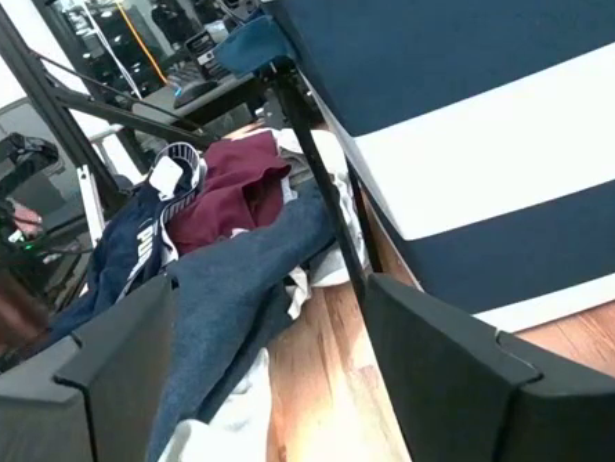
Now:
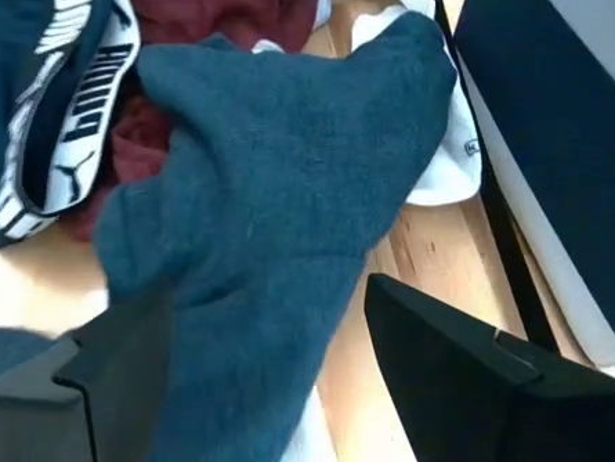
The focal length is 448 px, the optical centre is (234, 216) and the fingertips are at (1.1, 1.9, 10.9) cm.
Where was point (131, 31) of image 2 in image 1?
[173, 252]
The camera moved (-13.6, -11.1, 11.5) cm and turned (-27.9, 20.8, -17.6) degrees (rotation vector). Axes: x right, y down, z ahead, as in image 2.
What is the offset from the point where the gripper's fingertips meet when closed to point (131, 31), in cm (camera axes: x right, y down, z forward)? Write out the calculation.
Same point in image 1: (173, 252)
Lens distortion: small
With the camera's turn undone = (173, 252) rotated by (27.9, -20.8, 17.6) degrees = (1, -44)
Parallax in x = 1 - 131 = -130 px
Pixels from centre = 1 - 234 = -233 px
Depth = (focal length * move right - pixels from centre * move ahead) / parallax = (448 * (-13.6) - (-233) * 11.5) / (-130) = (-6092.8 - (-2679.5)) / (-130) = -3413.3 / (-130) = 26.3 cm
Right of the camera = (x - centre x) * depth / focal length = (131 - 234) * 26.3 / 448 = -6.0 cm
Down from the camera = (y - centre y) * depth / focal length = (31 - 216) * 26.3 / 448 = -10.9 cm
From the fingertips = (right, down, depth) - fingertips = (-6.0, -10.9, 26.3) - (1.1, 1.9, 10.9) = (-7.1, -12.8, 15.4) cm
Between the fingers? no
